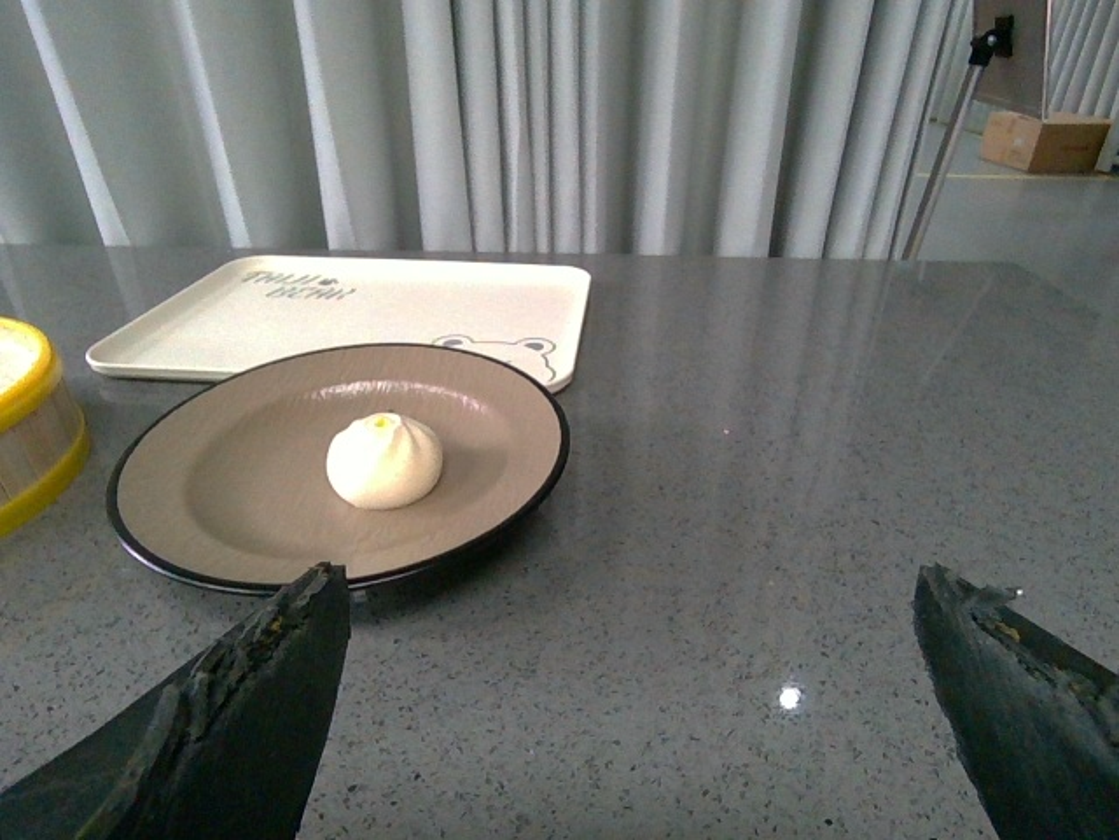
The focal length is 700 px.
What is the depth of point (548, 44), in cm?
68.1
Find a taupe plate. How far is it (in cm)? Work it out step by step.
Pixel: (222, 499)
Edge pixels: (112, 521), (564, 417)
Size in pixels = √((564 - 112)² + (521 - 417)²) = 464 px
Physical size ≈ 21.4 cm
Distance = focal length · physical size / size in pixels = 700 · 21.4 / 464 = 32.3 cm
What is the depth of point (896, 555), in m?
0.350
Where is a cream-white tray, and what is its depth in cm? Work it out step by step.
Pixel: (263, 310)
Edge pixels: (141, 315), (580, 328)
Size in pixels = √((580 - 141)² + (328 - 315)²) = 439 px
Physical size ≈ 37.3 cm
Distance = focal length · physical size / size in pixels = 700 · 37.3 / 439 = 59.5 cm
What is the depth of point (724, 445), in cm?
43.9
